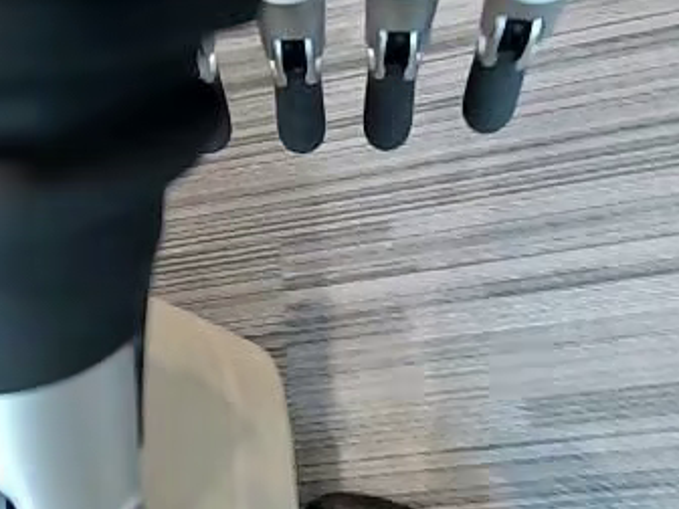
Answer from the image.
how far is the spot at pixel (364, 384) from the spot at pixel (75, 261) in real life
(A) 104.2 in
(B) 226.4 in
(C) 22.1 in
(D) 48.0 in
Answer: (C) 22.1 in
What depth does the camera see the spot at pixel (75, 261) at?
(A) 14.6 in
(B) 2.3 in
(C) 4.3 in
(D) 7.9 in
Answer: (B) 2.3 in
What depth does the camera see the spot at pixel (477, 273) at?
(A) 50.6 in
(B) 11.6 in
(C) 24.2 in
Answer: (C) 24.2 in
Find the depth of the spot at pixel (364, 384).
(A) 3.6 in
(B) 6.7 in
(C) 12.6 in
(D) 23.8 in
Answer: (D) 23.8 in
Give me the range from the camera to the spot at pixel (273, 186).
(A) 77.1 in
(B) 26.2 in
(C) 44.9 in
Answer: (B) 26.2 in
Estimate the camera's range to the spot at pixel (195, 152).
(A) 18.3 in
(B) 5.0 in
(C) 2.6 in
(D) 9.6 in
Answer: (C) 2.6 in
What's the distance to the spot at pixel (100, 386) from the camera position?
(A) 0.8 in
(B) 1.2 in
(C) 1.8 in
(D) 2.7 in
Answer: (D) 2.7 in
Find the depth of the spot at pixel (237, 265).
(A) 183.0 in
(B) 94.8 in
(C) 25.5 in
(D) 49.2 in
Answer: (C) 25.5 in
